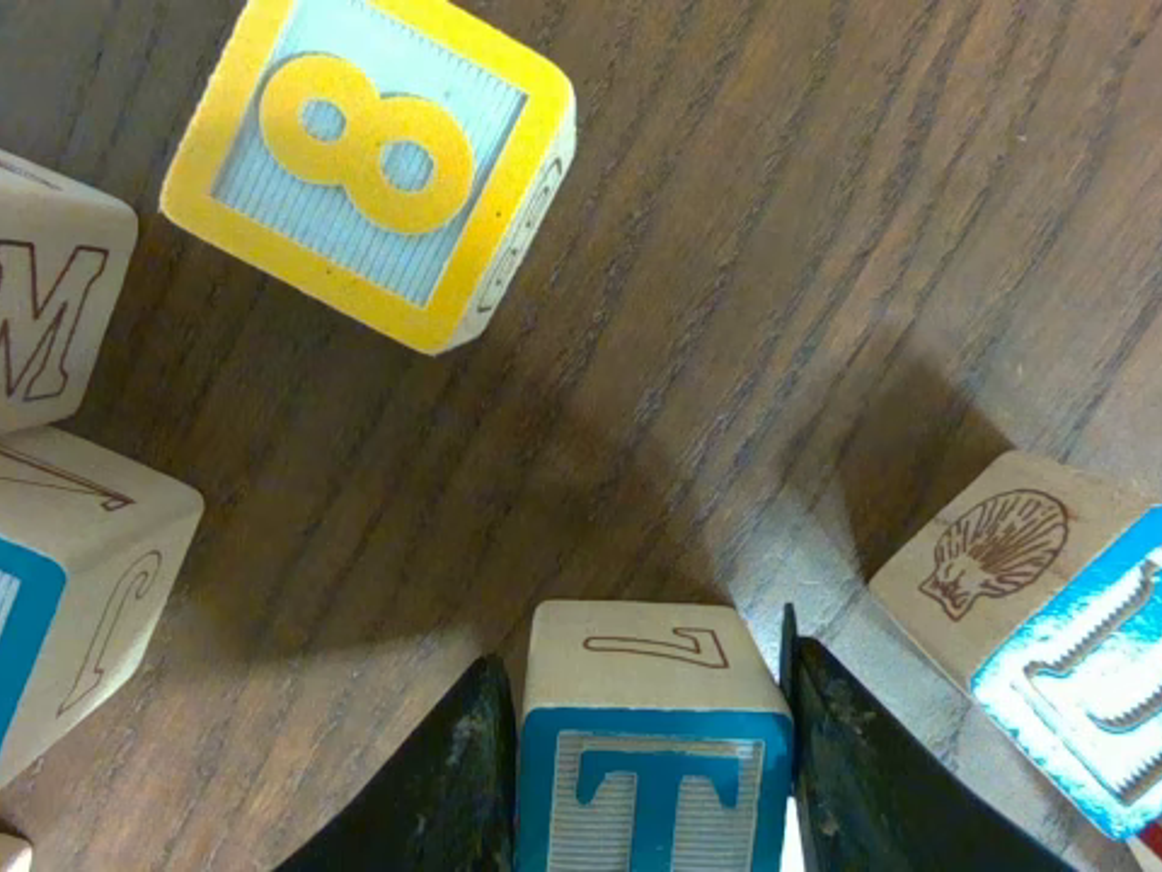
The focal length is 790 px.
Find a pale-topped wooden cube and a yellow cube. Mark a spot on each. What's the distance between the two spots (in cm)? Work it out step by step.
Pale-topped wooden cube: at (654, 742), depth: about 8.3 cm
Yellow cube: at (381, 141), depth: about 7.4 cm
Offset across the image: about 6.6 cm
Depth offset = 8.3 - 7.4 = 0.9 cm
Distance = sqrt(offset across the image^2 + depth offset^2) = sqrt(6.6^2 + 0.9^2) = 6.7 cm
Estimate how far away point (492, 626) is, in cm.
11.3
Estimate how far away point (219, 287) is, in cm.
10.4
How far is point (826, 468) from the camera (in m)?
0.113
